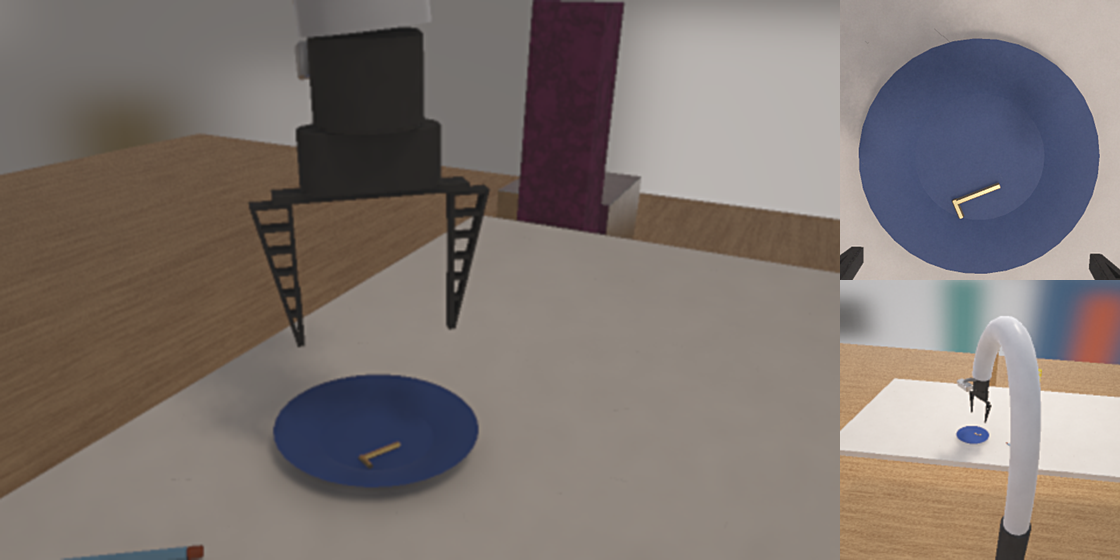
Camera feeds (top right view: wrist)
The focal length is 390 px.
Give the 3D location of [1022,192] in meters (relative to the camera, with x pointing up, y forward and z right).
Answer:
(-0.034, 0.257, 0.028)

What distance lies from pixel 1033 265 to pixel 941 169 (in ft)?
0.304

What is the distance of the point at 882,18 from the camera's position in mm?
239

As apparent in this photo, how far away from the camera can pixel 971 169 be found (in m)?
0.253

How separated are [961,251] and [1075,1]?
0.173 metres

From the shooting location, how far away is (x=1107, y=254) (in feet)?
0.887

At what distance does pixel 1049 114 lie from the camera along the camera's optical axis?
0.243m

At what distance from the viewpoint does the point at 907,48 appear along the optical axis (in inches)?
9.56

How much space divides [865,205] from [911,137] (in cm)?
5.7

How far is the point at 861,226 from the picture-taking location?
0.261 metres

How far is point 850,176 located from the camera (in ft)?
0.838

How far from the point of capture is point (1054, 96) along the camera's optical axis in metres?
0.238

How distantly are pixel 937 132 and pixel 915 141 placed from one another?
0.015 metres

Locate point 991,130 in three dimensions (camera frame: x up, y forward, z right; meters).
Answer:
(0.006, 0.249, 0.008)

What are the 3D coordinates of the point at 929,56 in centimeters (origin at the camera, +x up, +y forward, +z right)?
(4.9, 23.0, -3.0)

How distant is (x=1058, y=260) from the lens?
27.0 cm
